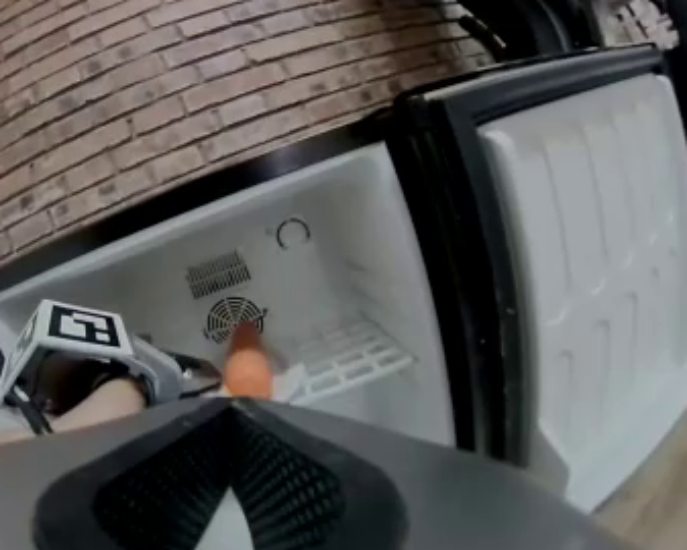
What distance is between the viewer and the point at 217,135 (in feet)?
1.840

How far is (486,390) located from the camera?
0.256m

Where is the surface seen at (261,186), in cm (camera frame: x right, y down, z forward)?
(-5.5, -6.2, 20.6)

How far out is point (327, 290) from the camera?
1.496 ft

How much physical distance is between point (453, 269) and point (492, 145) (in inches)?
3.49

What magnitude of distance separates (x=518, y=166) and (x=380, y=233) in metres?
0.110

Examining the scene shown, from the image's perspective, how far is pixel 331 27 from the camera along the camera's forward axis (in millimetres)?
633

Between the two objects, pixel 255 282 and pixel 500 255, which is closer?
pixel 500 255

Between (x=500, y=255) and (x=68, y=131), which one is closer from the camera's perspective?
(x=500, y=255)

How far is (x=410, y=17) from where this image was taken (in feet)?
2.360

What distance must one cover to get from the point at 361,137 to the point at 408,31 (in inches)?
29.89

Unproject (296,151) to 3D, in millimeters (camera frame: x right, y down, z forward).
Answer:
(-30, -87, 208)

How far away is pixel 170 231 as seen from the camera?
0.194 metres

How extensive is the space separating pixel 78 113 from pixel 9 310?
0.524 meters

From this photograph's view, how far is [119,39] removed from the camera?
1.440 ft

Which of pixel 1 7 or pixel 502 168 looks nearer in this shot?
pixel 502 168

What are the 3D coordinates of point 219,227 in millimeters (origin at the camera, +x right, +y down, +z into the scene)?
(-172, -67, 407)

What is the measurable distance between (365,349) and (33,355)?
0.317 m

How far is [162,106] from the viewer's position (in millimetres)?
505

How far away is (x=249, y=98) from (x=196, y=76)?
128 millimetres

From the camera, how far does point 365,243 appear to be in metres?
0.325
